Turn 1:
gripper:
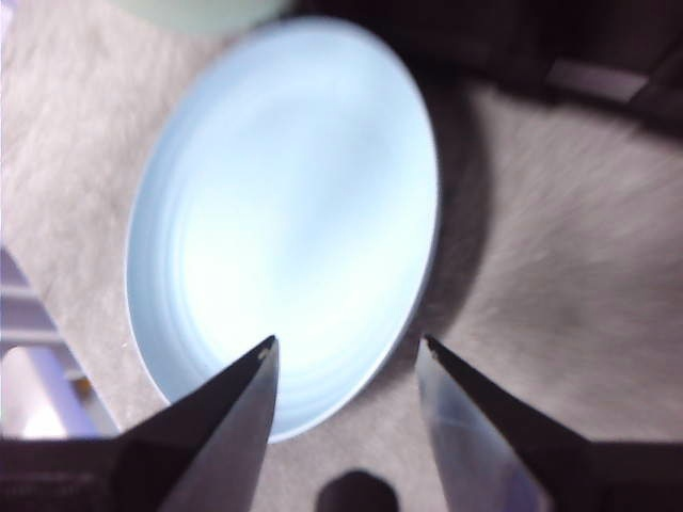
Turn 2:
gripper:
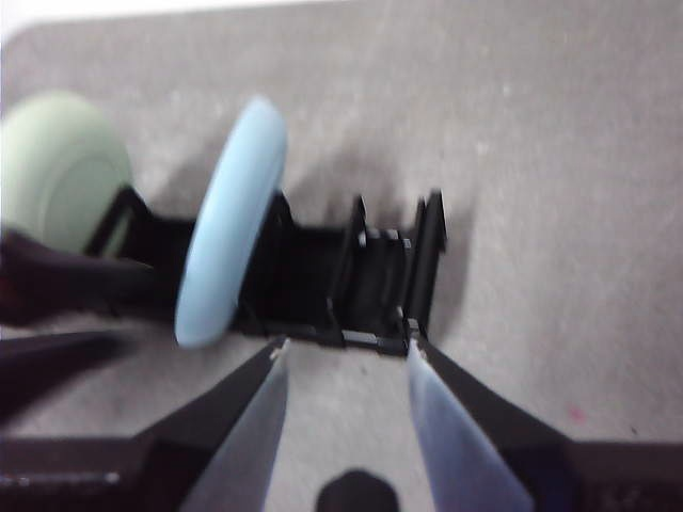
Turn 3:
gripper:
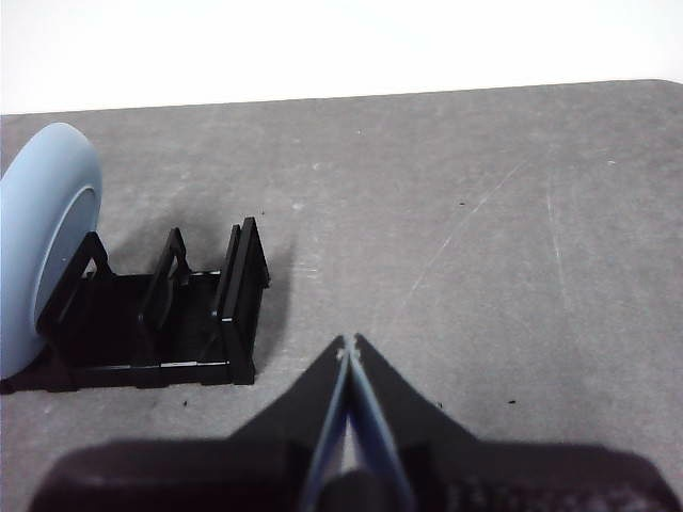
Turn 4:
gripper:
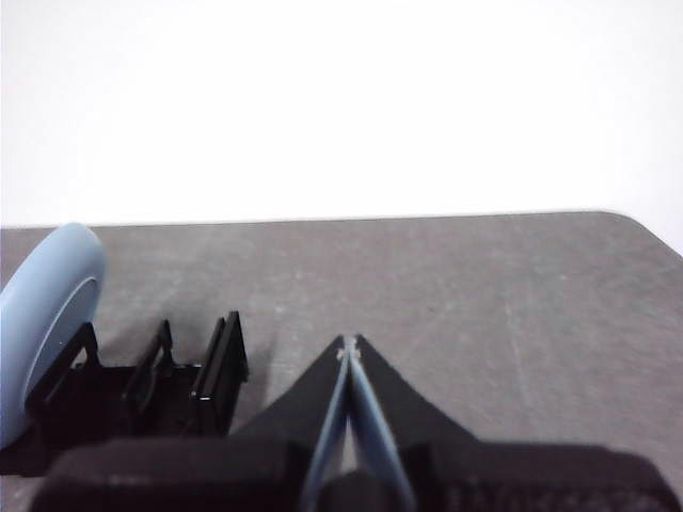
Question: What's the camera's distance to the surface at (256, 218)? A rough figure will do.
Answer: around 850 mm

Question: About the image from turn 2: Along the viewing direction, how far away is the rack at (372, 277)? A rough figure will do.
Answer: around 430 mm

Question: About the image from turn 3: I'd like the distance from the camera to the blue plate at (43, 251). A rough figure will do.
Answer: around 304 mm

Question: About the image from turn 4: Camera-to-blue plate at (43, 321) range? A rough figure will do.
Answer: around 336 mm

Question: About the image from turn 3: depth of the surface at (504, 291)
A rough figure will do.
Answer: around 439 mm

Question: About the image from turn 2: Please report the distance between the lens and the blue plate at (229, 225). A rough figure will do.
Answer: around 289 mm

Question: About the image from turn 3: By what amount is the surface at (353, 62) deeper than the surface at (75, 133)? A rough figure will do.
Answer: around 382 mm

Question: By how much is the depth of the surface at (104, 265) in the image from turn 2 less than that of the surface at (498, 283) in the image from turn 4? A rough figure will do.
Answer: 308 mm

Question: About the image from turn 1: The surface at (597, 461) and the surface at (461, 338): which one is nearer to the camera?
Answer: the surface at (597, 461)

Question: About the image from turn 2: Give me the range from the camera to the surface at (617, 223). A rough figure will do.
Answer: around 412 mm

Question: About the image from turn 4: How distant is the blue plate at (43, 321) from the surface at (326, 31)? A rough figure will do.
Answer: around 566 mm

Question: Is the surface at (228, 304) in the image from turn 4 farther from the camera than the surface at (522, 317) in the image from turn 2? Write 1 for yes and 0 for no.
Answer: 1

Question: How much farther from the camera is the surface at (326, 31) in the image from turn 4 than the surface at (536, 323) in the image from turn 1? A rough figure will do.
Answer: 543 mm

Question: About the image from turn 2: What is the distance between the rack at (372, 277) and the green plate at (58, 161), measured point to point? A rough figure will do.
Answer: around 283 mm

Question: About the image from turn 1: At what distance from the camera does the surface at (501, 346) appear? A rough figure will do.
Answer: around 179 mm

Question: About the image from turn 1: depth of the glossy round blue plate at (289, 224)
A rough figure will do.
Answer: around 249 mm

